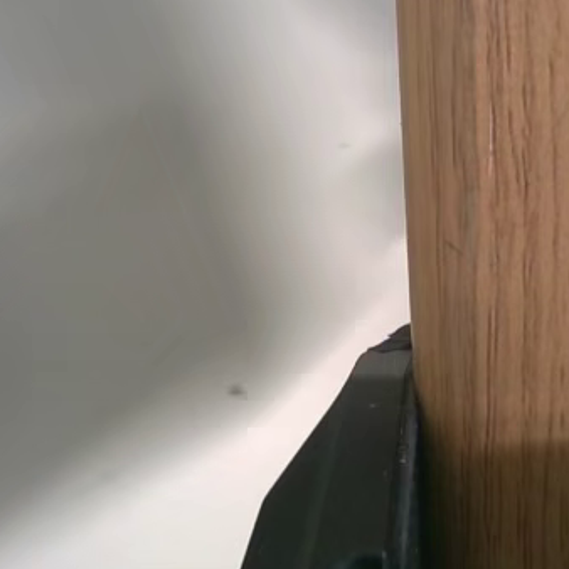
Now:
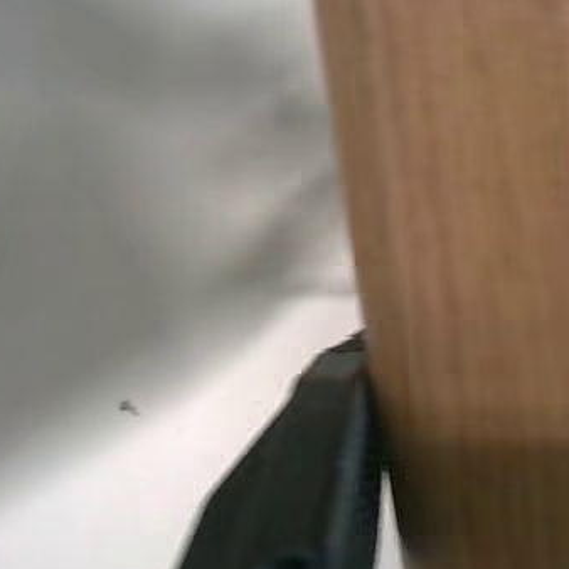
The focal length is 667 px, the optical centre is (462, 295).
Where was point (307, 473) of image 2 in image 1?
on the gripper
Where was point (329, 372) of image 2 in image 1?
on the gripper
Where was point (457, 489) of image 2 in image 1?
on the gripper
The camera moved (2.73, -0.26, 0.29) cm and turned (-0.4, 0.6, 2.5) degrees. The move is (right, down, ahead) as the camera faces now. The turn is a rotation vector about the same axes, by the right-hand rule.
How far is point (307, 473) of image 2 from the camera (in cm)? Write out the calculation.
In image 1: it moves with the camera, so can't triangulate
Depth by eye ~ 6.9 cm
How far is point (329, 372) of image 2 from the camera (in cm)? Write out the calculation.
In image 1: it moves with the camera, so can't triangulate
Depth by eye ~ 8.7 cm
